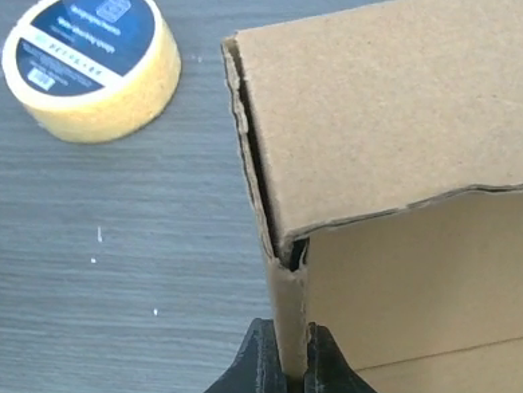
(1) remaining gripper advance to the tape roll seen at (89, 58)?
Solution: approximately 9.2 inches
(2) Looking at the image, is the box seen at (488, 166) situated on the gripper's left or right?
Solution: right
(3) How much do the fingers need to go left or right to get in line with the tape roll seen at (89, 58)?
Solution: left 5.2 inches
